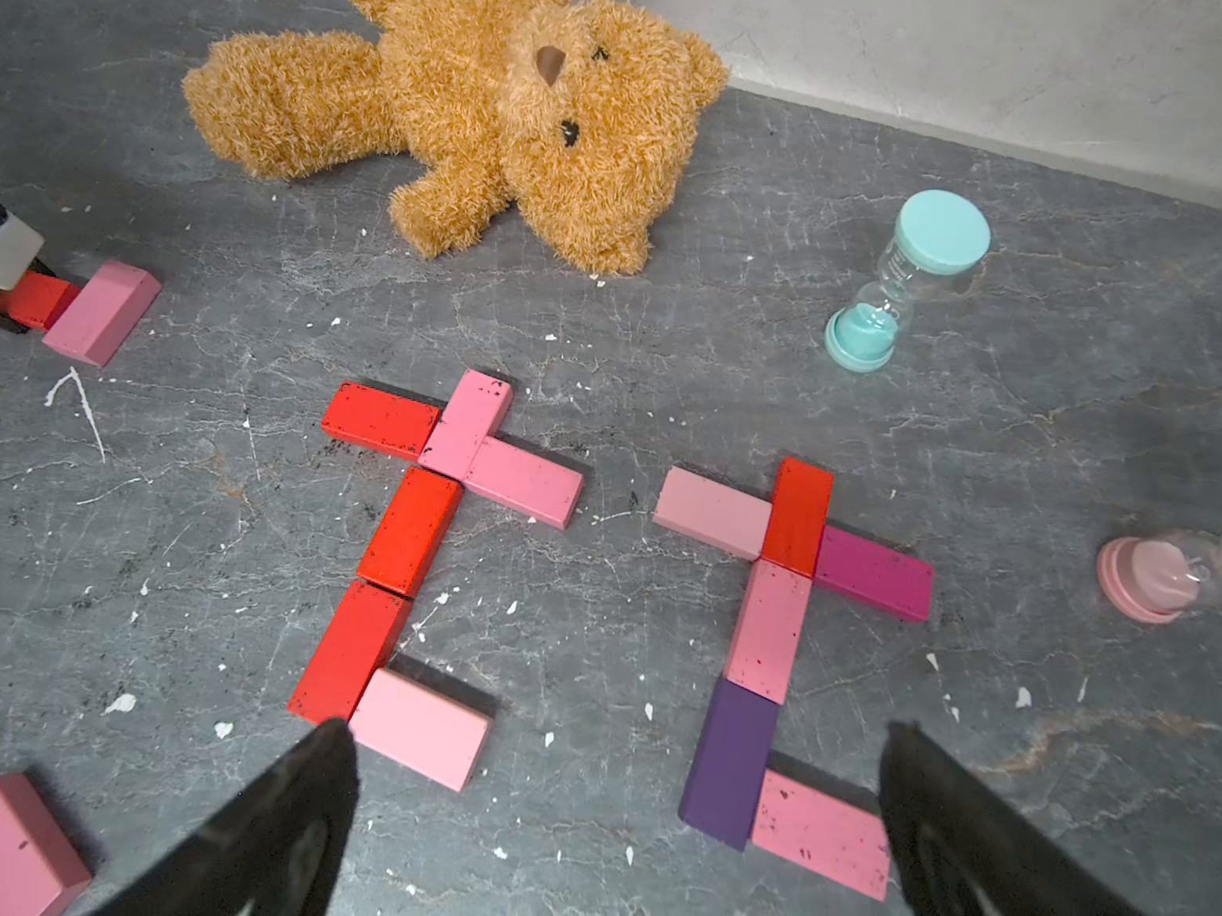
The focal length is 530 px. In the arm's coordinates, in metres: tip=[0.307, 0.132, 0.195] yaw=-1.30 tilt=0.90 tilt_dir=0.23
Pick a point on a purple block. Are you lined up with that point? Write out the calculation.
Purple block: pixel (719, 802)
Going straight down, the gripper lands at: (609, 723)
Error right in the picture ~ 0.050 m
Error up in the picture ~ -0.029 m
Picture right, in the arm's axes = (cos(yaw), sin(yaw)) = (cos(-1.30), sin(-1.30)) = (0.267, -0.964)
Picture up, in the arm's axes = (-sin(yaw), cos(yaw)) = (0.964, 0.267)
Move = error right * picture right + error up * picture up = 0.050 * (0.267, -0.964) + (-0.029) * (0.964, 0.267) = (-0.015, -0.056) m
New position = tip + move = (0.307, 0.132) + (-0.015, -0.056) = (0.292, 0.076) m
Length of the move = sqrt((-0.015)**2 + (-0.056)**2) = 0.058 m
Lined up (within 0.02 m)? 0.058 >= 0.02, so no
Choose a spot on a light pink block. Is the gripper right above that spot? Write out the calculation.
Light pink block: pixel (409, 720)
Going straight down, the gripper lands at: (609, 723)
Error right in the picture ~ -0.093 m
Error up in the picture ~ 0.001 m
Picture right, in the arm's axes = (cos(yaw), sin(yaw)) = (cos(-1.30), sin(-1.30)) = (0.267, -0.964)
Picture up, in the arm's axes = (-sin(yaw), cos(yaw)) = (0.964, 0.267)
Move = error right * picture right + error up * picture up = -0.093 * (0.267, -0.964) + 0.001 * (0.964, 0.267) = (-0.024, 0.090) m
New position = tip + move = (0.307, 0.132) + (-0.024, 0.090) = (0.283, 0.222) m
Length of the move = sqrt((-0.024)**2 + 0.090**2) = 0.093 m
Lined up (within 0.02 m)? 0.093 >= 0.02, so no
